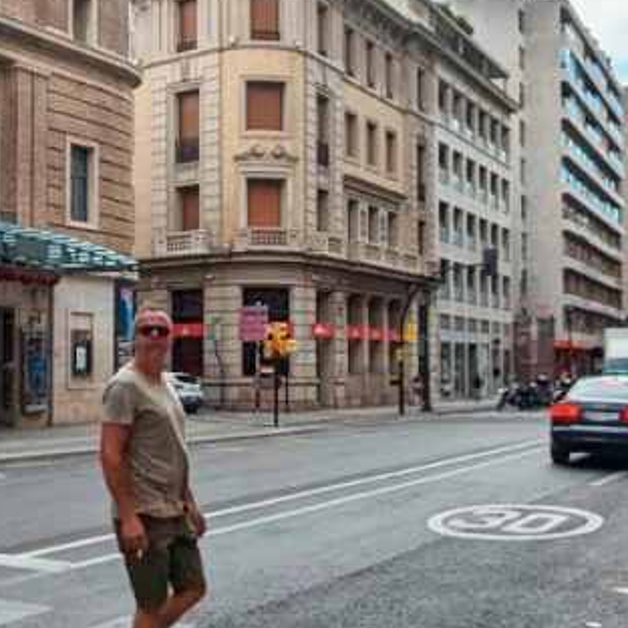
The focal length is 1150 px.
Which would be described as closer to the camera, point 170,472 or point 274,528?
point 170,472

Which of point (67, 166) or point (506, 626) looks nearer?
point (506, 626)

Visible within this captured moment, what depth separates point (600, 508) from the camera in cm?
1245

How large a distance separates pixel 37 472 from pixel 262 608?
11.5 m

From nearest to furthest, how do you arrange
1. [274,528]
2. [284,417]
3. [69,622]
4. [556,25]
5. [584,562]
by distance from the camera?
[69,622], [584,562], [274,528], [284,417], [556,25]

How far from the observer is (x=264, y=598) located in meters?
7.51

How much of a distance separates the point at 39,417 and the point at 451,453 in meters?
13.2

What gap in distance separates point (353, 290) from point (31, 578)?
40.3 metres

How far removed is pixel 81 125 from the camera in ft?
104

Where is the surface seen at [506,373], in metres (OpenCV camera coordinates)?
(11.64, 3.61, 70.71)

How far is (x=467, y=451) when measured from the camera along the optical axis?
21039 mm

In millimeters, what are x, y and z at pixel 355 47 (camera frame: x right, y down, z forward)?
(1742, -11445, 49713)

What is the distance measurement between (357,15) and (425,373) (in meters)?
16.5

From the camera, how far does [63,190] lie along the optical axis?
101 feet

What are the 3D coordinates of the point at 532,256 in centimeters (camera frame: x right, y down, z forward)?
(1466, -386, 7847)

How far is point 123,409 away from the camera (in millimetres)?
4767

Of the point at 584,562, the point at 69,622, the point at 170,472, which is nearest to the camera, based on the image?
the point at 170,472

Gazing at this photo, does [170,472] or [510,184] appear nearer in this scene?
[170,472]

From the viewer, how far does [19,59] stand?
29339 millimetres

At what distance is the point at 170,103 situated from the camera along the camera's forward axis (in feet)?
149

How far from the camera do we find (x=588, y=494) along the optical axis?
13789 millimetres

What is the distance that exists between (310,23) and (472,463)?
30562 millimetres

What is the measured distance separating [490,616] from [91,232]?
87.0 ft
